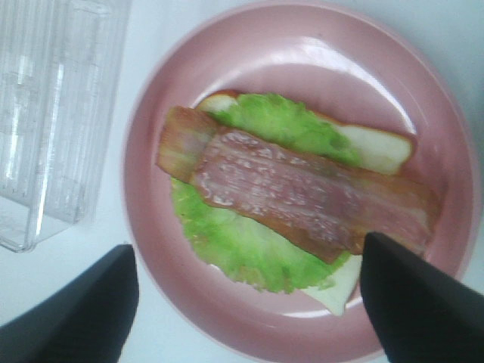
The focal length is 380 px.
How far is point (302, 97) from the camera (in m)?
0.235
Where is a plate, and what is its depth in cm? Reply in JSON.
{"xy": [316, 53], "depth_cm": 22.8}
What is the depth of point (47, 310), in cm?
8.1
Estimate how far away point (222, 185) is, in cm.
22.0
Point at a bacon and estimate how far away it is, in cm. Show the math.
Location: (323, 203)
Edge pixels: (160, 153), (428, 240)
Apparent size = √((428 − 160)² + (240 − 153)²) = 282 px
True size ≈ 15.8 cm
Distance from the camera = focal length × true size / apparent size = 380 × 15.8 / 282 = 21.3 cm
